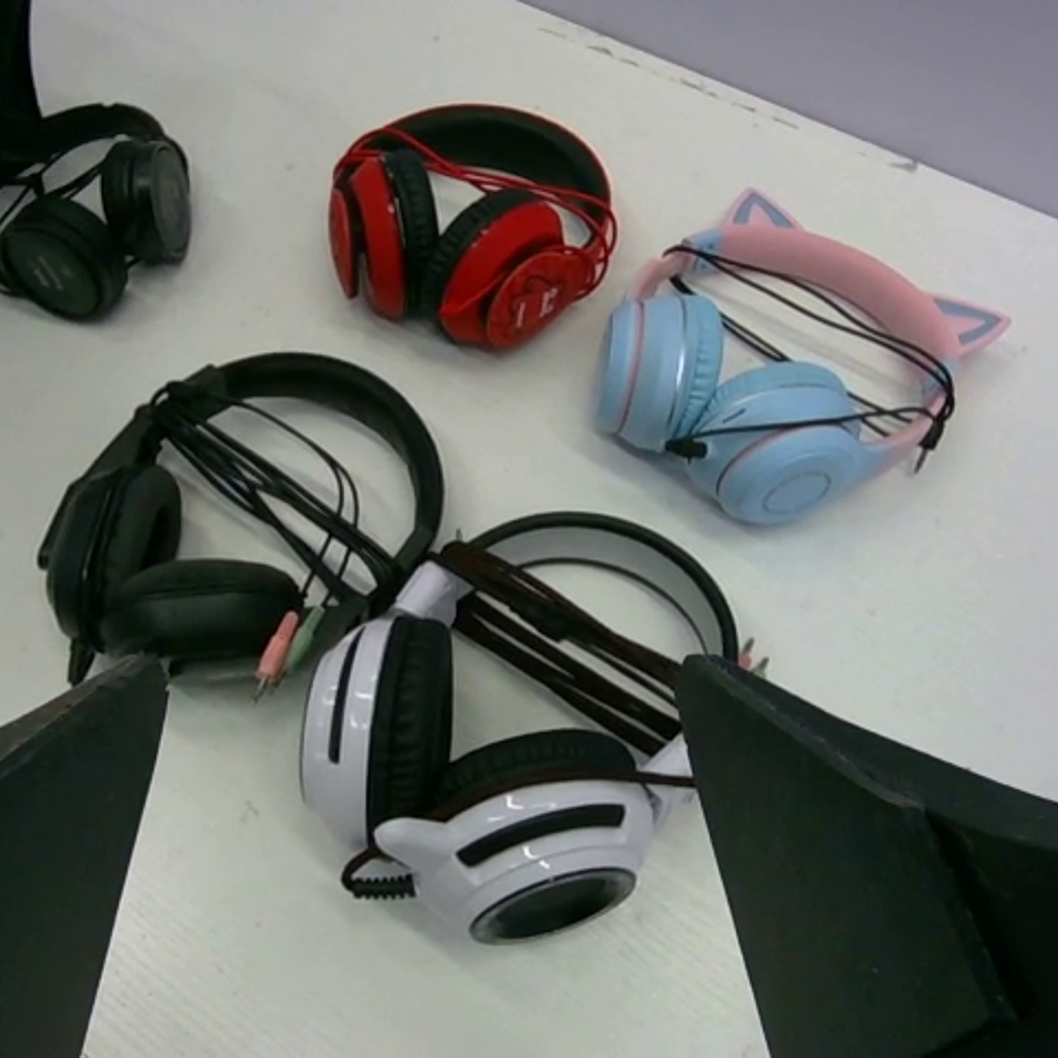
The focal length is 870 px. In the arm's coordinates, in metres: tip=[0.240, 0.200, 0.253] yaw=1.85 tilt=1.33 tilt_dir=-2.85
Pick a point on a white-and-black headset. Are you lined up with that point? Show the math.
White-and-black headset: at (523, 836)
Going straight down, the gripper lands at: (439, 839)
Offset right in the image: about 0.029 m
Offset up in the image: about 0.001 m
Image right, in the arm's axes = (cos(yaw), sin(yaw)) = (cos(1.85), sin(1.85)) = (-0.276, 0.961)
Image up, in the arm's axes = (-sin(yaw), cos(yaw)) = (-0.961, -0.276)
Move = offset right * image right + offset up * image up = 0.029 * (-0.276, 0.961) + 0.001 * (-0.961, -0.276) = (-0.009, 0.028) m
New position = tip + move = (0.240, 0.200) + (-0.009, 0.028) = (0.231, 0.228) m
Length of the move = sqrt((-0.009)^2 + 0.028^2) = 0.029 m
Lined up (within 0.02 m)? 0.029 >= 0.02, so no
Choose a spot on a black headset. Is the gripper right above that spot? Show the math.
Black headset: at (122, 596)
Going straight down, the gripper lands at: (439, 839)
Offset right in the image: about -0.135 m
Offset up in the image: about 0.104 m
Image right, in the arm's axes = (cos(yaw), sin(yaw)) = (cos(1.85), sin(1.85)) = (-0.276, 0.961)
Image up, in the arm's axes = (-sin(yaw), cos(yaw)) = (-0.961, -0.276)
Move = offset right * image right + offset up * image up = -0.135 * (-0.276, 0.961) + 0.104 * (-0.961, -0.276) = (-0.063, -0.158) m
New position = tip + move = (0.240, 0.200) + (-0.063, -0.158) = (0.177, 0.042) m
Length of the move = sqrt((-0.063)^2 + (-0.158)^2) = 0.170 m
Lined up (within 0.02 m)? 0.170 >= 0.02, so no
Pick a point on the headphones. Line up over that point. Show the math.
Headphones: at (499, 274)
Going straight down, the gripper lands at: (439, 839)
Offset right in the image: about 0.033 m
Offset up in the image: about 0.284 m
Image right, in the arm's axes = (cos(yaw), sin(yaw)) = (cos(1.85), sin(1.85)) = (-0.276, 0.961)
Image up, in the arm's axes = (-sin(yaw), cos(yaw)) = (-0.961, -0.276)
Move = offset right * image right + offset up * image up = 0.033 * (-0.276, 0.961) + 0.284 * (-0.961, -0.276) = (-0.282, -0.047) m
New position = tip + move = (0.240, 0.200) + (-0.282, -0.047) = (-0.042, 0.153) m
Length of the move = sqrt((-0.282)^2 + (-0.047)^2) = 0.286 m
Lined up already (within 0.02 m)? 0.286 >= 0.02, so no
